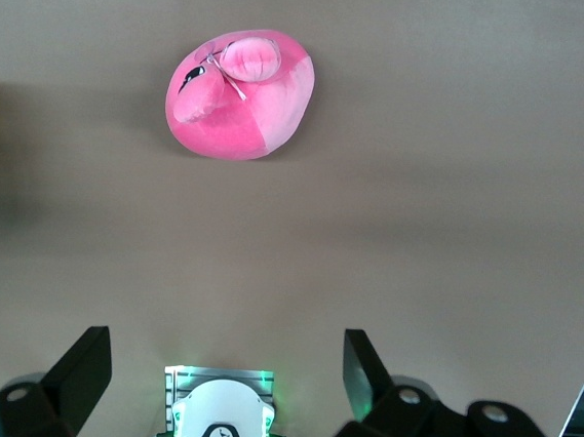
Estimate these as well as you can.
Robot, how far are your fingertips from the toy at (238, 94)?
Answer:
~27.7 cm
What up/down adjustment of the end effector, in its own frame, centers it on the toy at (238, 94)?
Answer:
up by 13.0 cm
